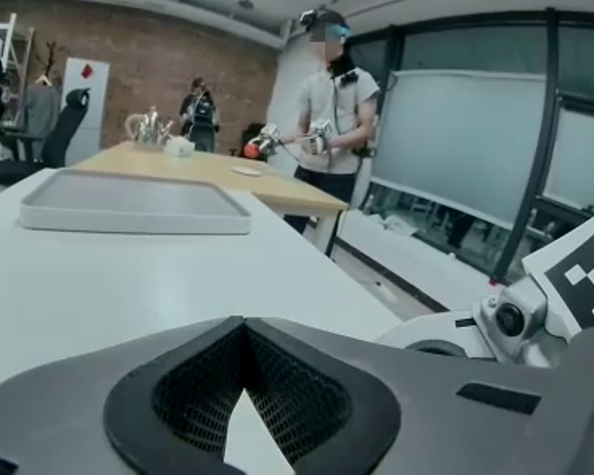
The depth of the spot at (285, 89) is 134.2 in.
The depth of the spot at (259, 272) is 12.8 in.
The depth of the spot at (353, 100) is 44.0 in.
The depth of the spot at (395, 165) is 101.4 in.
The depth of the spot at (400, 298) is 81.9 in.
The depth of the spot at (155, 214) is 11.9 in.
